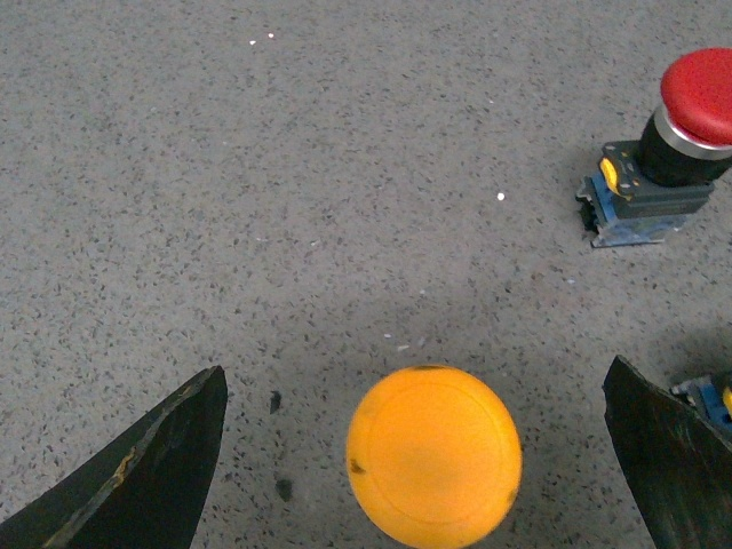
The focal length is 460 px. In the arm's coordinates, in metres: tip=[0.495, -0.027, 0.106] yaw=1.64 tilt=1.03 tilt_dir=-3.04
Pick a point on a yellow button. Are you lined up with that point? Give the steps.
Yellow button: at (432, 446)
Spot straight below the gripper: (405, 378)
Error right in the image: about 0.005 m
Error up in the image: about -0.015 m
Image right, in the arm's axes = (cos(yaw), sin(yaw)) = (cos(1.64), sin(1.64)) = (-0.069, 0.998)
Image up, in the arm's axes = (-sin(yaw), cos(yaw)) = (-0.998, -0.069)
Move = error right * image right + error up * image up = 0.005 * (-0.069, 0.998) + (-0.015) * (-0.998, -0.069) = (0.015, 0.006) m
Target = tip + move = (0.495, -0.027) + (0.015, 0.006) = (0.510, -0.021) m
Length of the move = sqrt(0.015^2 + 0.006^2) = 0.016 m
Lined up (within 0.02 m)? 0.016 < 0.02, so yes
